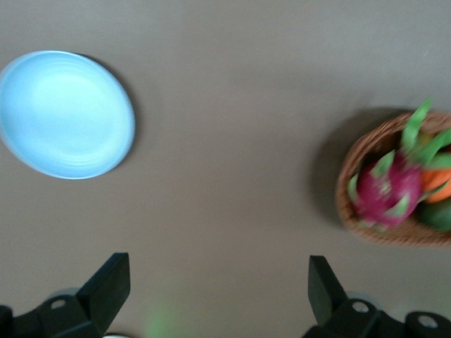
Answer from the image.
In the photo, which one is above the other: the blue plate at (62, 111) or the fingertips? the blue plate at (62, 111)
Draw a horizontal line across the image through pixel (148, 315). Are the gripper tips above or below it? above
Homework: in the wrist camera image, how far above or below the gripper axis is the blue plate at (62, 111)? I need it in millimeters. up by 108mm
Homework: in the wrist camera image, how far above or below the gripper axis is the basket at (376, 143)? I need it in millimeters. up by 57mm
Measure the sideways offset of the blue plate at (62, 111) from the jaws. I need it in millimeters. left by 268mm
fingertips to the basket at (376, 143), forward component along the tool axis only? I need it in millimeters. 341mm
